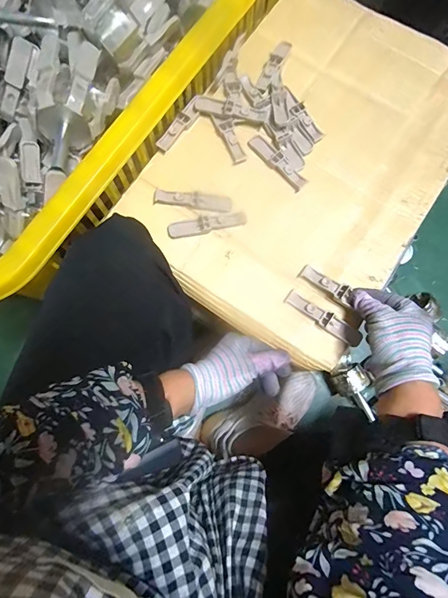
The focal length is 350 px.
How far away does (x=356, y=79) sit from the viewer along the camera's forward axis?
50.3cm

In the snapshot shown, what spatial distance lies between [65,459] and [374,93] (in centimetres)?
59.1

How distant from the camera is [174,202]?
450 mm

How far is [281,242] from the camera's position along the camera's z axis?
0.446m

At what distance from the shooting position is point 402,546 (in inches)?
9.82

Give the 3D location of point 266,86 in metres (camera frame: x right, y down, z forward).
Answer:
(0.059, -0.296, 0.484)

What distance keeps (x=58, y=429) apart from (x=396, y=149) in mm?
523

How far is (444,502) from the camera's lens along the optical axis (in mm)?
262

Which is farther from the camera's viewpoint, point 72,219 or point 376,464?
point 72,219

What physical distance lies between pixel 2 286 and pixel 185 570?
0.986 ft

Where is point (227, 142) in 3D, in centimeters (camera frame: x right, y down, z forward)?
(0.5, -21.2, 46.8)

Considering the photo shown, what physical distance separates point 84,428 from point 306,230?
1.118 ft

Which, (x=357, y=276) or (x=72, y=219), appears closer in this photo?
(x=72, y=219)

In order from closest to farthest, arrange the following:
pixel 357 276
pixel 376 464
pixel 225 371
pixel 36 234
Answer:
pixel 376 464 < pixel 36 234 < pixel 225 371 < pixel 357 276

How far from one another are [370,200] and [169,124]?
0.287m

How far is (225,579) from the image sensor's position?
322 mm

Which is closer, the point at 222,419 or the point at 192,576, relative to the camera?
the point at 192,576

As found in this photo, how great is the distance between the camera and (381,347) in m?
0.349

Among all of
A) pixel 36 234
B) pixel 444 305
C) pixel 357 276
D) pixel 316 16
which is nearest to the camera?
pixel 36 234

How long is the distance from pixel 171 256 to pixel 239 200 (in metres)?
0.117

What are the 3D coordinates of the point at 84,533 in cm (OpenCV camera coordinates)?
(-11.6, 19.5, 28.9)

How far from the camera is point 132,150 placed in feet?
1.209

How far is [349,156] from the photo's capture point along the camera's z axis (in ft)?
1.558
